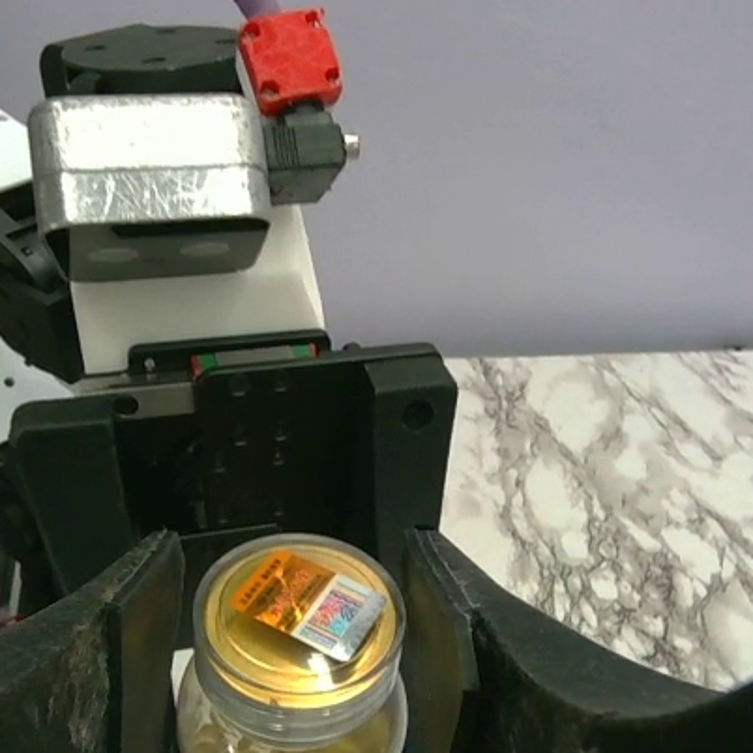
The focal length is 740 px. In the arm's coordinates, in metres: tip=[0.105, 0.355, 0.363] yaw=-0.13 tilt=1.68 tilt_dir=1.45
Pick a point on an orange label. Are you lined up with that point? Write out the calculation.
Orange label: pixel (278, 594)
Spot straight below the gripper: below the image
Gap right in the image ≈ -0.003 m
Gap up in the image ≈ -0.011 m (measured parallel to the ground, though from here the point appears above the landing spot)
Image right, in the arm's axes = (cos(yaw), sin(yaw)) = (cos(-0.13), sin(-0.13)) = (0.992, -0.130)
Image up, in the arm's axes = (-sin(yaw), cos(yaw)) = (0.130, 0.992)
Move = gap right · image right + gap up · image up = -0.003 · (0.992, -0.130) + (-0.011) · (0.130, 0.992) = (-0.004, -0.011) m
Target = tip + move = (0.105, 0.355) + (-0.004, -0.011) = (0.101, 0.344) m
Length of the move = √((-0.004)² + (-0.011)²) = 0.012 m
Lined up (within 0.02 m)? 0.012 < 0.02, so yes
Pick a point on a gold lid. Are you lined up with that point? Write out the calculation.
Gold lid: pixel (278, 673)
Spot straight below the gripper: below the image
Gap right in the image ≈ -0.001 m
Gap up in the image ≈ -0.027 m (measured parallel to the ground, though from here the point appears above the landing spot)
Image right, in the arm's axes = (cos(yaw), sin(yaw)) = (cos(-0.13), sin(-0.13)) = (0.992, -0.130)
Image up, in the arm's axes = (-sin(yaw), cos(yaw)) = (0.130, 0.992)
Move = gap right · image right + gap up · image up = -0.001 · (0.992, -0.130) + (-0.027) · (0.130, 0.992) = (-0.005, -0.027) m
Target = tip + move = (0.105, 0.355) + (-0.005, -0.027) = (0.100, 0.328) m
Length of the move = √((-0.005)² + (-0.027)²) = 0.027 m
Lined up (within 0.02 m)? 0.027 ≥ 0.02, so no
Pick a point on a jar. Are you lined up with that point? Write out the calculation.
Jar: pixel (291, 729)
Spot straight below the gripper: below the image
Gap right in the image ≈ 0.001 m
Gap up in the image ≈ -0.033 m (measured parallel to the ground, though from here the point appears above the landing spot)
Image right, in the arm's axes = (cos(yaw), sin(yaw)) = (cos(-0.13), sin(-0.13)) = (0.992, -0.130)
Image up, in the arm's axes = (-sin(yaw), cos(yaw)) = (0.130, 0.992)
Move = gap right · image right + gap up · image up = 0.001 · (0.992, -0.130) + (-0.033) · (0.130, 0.992) = (-0.003, -0.033) m
Target = tip + move = (0.105, 0.355) + (-0.003, -0.033) = (0.102, 0.322) m
Length of the move = √((-0.003)² + (-0.033)²) = 0.033 m
Lined up (within 0.02 m)? 0.033 ≥ 0.02, so no
